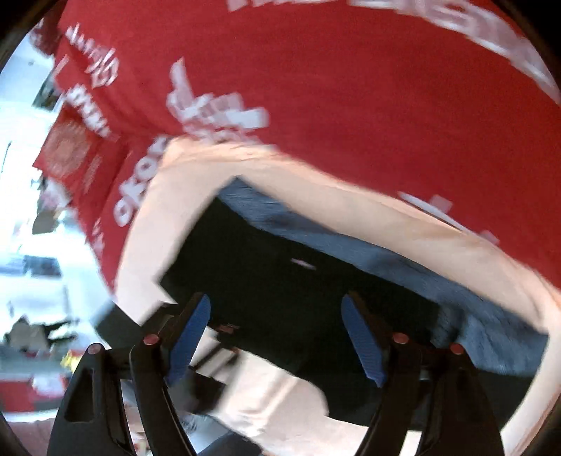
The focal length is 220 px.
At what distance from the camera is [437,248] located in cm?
22.0

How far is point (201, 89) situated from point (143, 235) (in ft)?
1.091

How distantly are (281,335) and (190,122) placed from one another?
1.155ft

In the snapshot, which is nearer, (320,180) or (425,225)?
(425,225)

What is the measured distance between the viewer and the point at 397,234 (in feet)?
0.820

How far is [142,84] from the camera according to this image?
258mm

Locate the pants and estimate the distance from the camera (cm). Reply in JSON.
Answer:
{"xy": [280, 280], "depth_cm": 27.9}

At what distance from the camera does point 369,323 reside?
8.3 centimetres

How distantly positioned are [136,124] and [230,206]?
0.423 m

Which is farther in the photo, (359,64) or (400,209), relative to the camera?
(400,209)

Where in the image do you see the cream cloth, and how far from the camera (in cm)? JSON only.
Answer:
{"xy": [351, 196], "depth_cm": 28.4}

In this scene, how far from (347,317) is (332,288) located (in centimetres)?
15.4

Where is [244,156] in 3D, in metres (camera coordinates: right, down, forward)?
(-0.052, -0.142, 0.355)

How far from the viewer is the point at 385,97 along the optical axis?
0.122 meters

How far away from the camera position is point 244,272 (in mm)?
295

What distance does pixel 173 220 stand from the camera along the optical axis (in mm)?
386

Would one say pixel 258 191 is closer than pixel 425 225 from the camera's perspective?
No

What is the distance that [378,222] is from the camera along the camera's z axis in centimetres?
26.5

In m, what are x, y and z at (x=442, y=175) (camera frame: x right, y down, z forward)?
(0.147, -0.055, 0.142)
